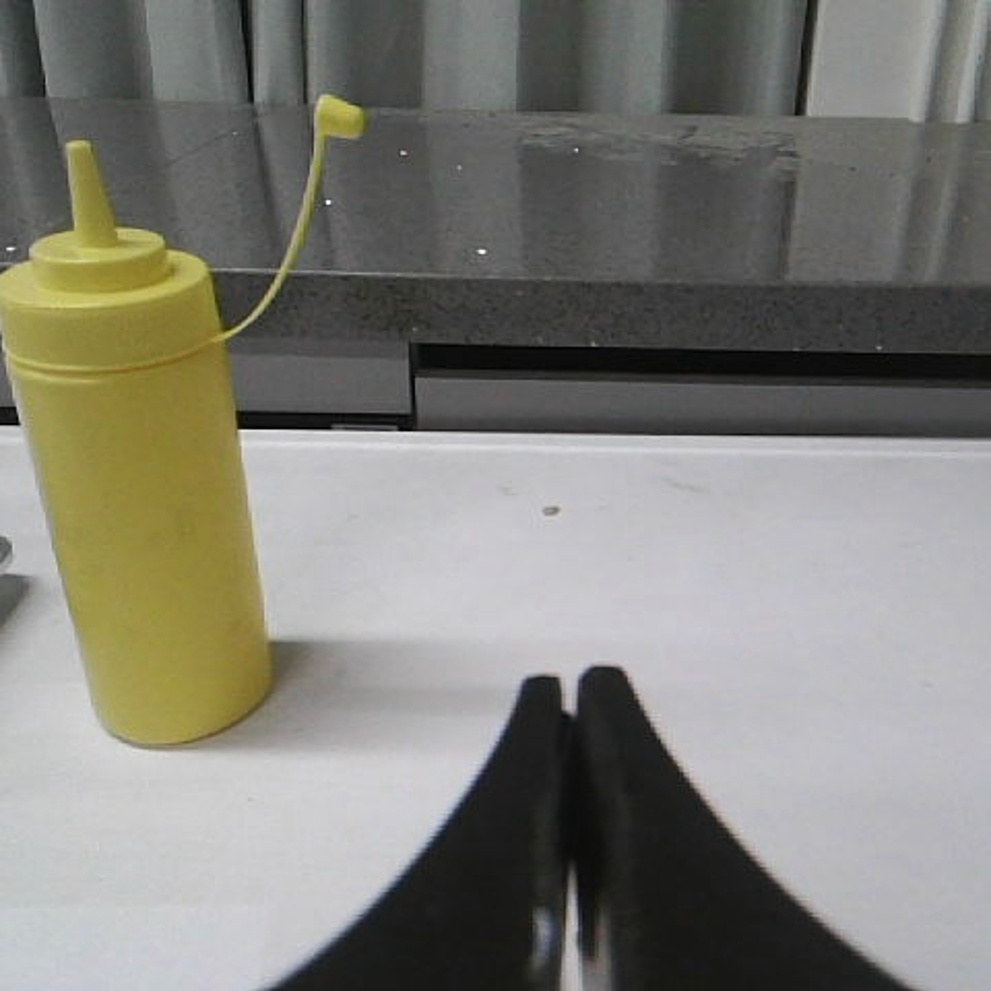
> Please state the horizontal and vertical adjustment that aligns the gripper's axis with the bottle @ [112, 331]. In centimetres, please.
13.5 to the left / 0.6 up
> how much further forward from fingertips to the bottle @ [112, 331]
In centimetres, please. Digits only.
18.8
